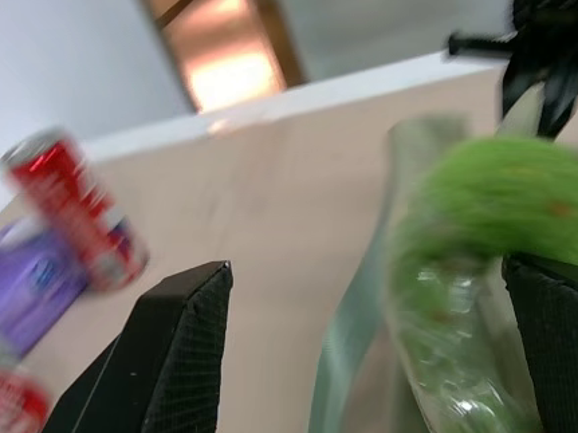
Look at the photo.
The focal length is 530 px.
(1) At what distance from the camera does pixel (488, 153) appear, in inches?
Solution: 4.0
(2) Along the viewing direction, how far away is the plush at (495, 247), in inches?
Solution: 3.8
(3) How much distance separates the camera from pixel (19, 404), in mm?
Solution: 350
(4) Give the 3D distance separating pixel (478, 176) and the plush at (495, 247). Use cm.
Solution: 1.4
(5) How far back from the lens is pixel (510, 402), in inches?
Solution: 3.4
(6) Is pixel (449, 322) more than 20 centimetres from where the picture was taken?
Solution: nope
